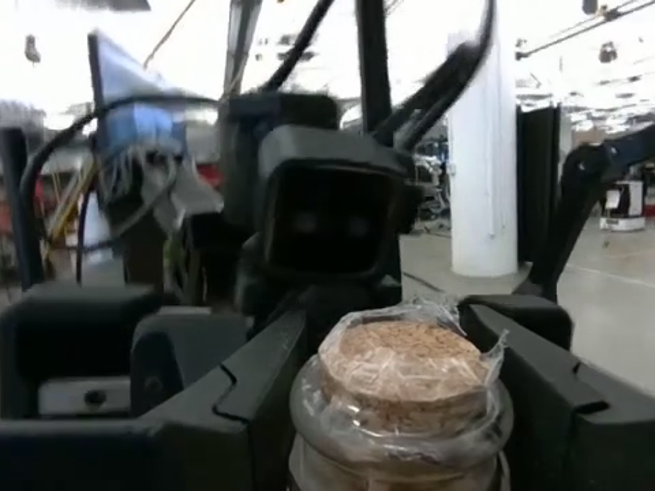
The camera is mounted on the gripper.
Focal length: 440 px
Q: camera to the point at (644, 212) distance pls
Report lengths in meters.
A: 5.38
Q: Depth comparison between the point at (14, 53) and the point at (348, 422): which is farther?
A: point at (14, 53)
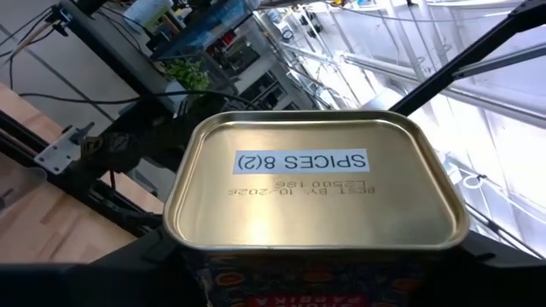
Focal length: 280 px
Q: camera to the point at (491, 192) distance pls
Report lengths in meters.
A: 3.55
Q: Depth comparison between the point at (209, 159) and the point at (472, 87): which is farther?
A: point at (472, 87)
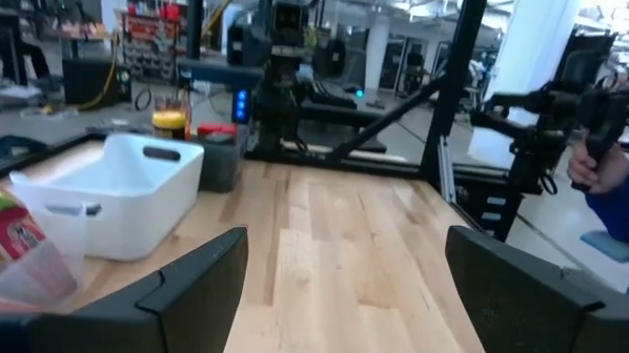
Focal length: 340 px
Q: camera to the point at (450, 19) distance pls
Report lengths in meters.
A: 3.49
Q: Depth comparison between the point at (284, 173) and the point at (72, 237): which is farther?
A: point at (284, 173)
